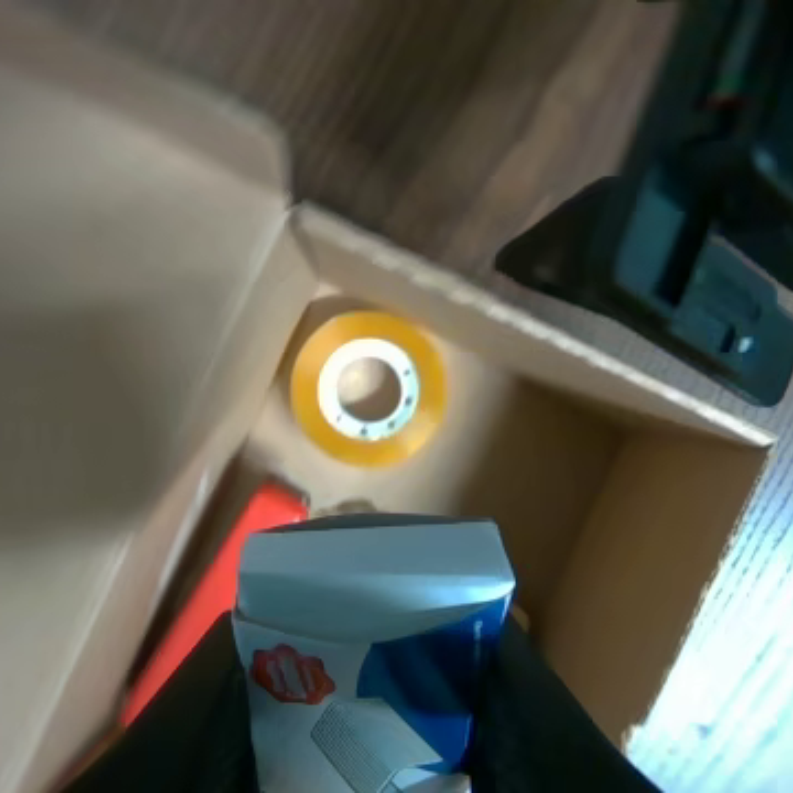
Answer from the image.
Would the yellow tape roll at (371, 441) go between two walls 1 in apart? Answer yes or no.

No

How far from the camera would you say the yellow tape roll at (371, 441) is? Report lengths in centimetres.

Roughly 25.8 cm

